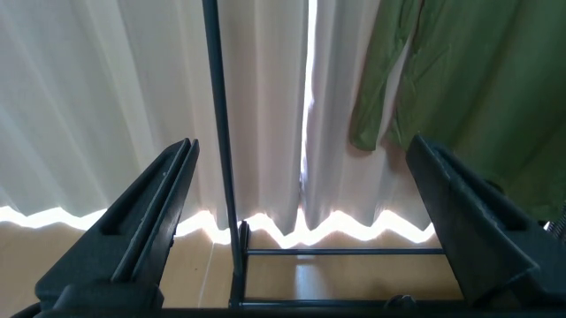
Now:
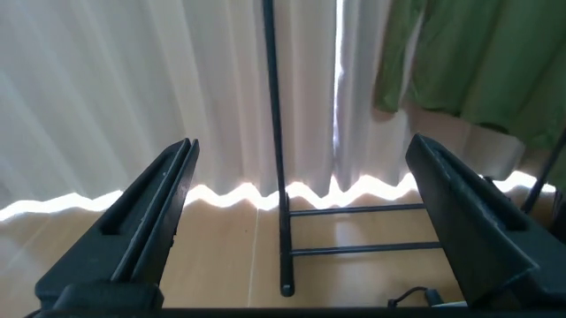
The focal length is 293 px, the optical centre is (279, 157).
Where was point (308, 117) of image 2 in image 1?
[273, 146]
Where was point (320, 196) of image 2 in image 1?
[284, 233]
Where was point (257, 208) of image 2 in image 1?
[213, 242]
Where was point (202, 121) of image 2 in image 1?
[150, 142]
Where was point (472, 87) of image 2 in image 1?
[460, 138]
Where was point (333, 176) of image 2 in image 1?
[300, 210]
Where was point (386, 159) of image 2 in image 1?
[361, 197]
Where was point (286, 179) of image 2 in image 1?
[249, 210]
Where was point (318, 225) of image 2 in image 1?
[279, 268]
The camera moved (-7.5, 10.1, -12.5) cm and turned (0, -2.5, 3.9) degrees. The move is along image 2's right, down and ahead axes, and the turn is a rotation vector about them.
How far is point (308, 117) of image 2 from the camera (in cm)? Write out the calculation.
Match in image 1: (273, 146)
Lens distortion: small
With the camera's turn undone = (273, 146) rotated by (0, 2.5, -3.9) degrees = (285, 146)
Disparity in y = 146 − 117 = 29 px
Pixels from centre = 146 − 157 = -11 px
Depth = (focal length × move down − pixels from centre × move ahead) / disparity = (293 × 10.1 − (-11) × (-12.5)) / 29 = (2959.3 − 137.5) / 29 = 2821.8 / 29 = 97.3 cm
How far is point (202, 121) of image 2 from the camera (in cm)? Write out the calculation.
Match in image 1: (150, 142)
Lens distortion: small
With the camera's turn undone = (150, 142) rotated by (0, 2.5, -3.9) degrees = (164, 150)
Disparity in x = 164 − 202 = -38 px
Pixels from centre = 164 − 279 = -115 px
Depth = (focal length × move right − pixels from centre × move ahead) / disparity = (293 × (-7.5) − (-115) × (-12.5)) / (-38) = (-2197.5 − 1437.5) / (-38) = -3635 / (-38) = 95.7 cm
